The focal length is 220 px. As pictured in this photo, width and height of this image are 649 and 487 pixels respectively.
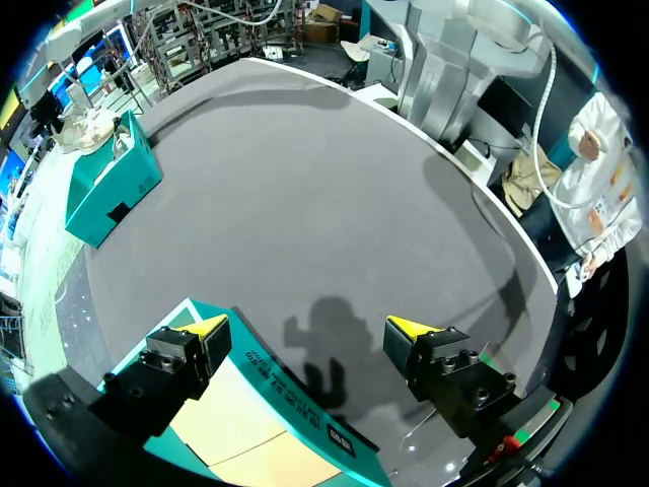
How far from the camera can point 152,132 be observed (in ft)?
1.755

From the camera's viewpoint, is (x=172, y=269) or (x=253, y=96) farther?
(x=253, y=96)

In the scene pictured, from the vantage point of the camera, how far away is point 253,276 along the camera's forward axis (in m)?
0.353

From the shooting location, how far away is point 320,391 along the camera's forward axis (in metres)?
0.283

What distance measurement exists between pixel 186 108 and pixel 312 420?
95.9 centimetres

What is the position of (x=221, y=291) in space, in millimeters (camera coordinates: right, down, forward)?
(-167, 85, 342)

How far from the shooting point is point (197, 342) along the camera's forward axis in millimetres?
71

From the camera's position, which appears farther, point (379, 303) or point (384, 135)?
point (384, 135)

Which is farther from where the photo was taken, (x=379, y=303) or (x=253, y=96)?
(x=253, y=96)

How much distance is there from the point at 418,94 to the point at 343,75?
78.81 inches

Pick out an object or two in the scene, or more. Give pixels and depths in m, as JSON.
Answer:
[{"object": "box wall", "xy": [294, 407], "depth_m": 0.199}]

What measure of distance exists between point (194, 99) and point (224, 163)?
48.3 cm

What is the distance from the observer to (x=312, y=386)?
0.938ft

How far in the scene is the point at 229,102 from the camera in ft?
1.856

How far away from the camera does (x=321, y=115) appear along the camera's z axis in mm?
520

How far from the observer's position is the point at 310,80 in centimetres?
61.7

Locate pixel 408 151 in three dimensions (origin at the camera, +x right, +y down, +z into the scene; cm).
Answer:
(22.8, -22.9, 47.2)

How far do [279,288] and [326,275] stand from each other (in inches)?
3.17
